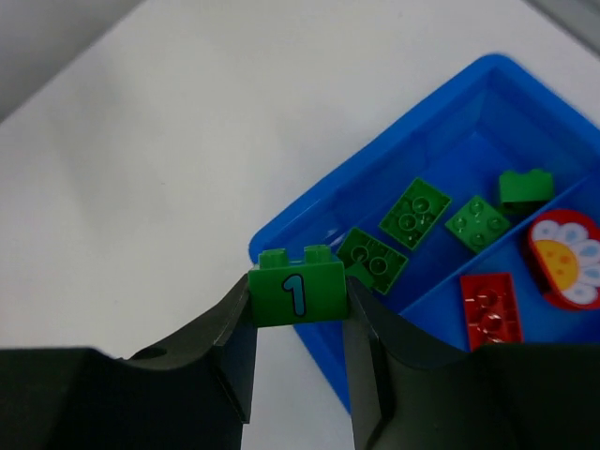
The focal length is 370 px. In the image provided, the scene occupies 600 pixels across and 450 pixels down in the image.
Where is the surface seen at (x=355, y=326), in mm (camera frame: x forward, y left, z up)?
(103, -14, -27)

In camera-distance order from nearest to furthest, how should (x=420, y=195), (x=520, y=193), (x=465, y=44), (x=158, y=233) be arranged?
(x=520, y=193)
(x=420, y=195)
(x=465, y=44)
(x=158, y=233)

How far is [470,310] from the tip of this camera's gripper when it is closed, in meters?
0.153

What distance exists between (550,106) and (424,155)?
8.5 cm

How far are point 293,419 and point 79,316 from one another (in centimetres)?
23.9

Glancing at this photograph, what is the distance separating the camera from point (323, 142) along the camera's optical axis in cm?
33.0

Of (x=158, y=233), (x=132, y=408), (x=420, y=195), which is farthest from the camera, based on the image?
(x=158, y=233)

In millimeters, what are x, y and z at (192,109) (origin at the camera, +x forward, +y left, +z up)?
(383, 119, 125)

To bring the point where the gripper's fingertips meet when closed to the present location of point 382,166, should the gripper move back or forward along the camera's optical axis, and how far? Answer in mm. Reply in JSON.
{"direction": "forward", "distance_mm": 96}

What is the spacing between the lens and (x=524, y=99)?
0.712 ft

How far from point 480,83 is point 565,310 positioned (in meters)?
0.160

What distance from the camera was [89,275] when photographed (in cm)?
37.2

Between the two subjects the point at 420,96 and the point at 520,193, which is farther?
the point at 420,96

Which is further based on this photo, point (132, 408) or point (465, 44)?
point (465, 44)

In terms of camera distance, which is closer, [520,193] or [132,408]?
[132,408]

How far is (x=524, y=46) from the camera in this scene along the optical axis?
29.7cm

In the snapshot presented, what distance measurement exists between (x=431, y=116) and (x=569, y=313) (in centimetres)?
16.0

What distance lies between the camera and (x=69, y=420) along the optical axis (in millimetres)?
34

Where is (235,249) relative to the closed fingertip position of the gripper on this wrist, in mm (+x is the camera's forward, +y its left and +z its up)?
(181, 61, 3)

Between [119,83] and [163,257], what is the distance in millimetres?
223

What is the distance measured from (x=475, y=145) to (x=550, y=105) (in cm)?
7.9

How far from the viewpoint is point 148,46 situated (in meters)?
0.423

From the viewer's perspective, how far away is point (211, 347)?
3.02 inches

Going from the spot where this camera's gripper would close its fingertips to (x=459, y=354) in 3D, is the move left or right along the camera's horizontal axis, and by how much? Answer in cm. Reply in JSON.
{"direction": "right", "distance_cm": 3.2}

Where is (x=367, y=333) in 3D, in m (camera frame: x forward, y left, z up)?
(0.086, -0.014, -0.024)

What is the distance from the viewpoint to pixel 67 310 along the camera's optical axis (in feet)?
1.212

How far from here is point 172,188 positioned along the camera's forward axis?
366mm
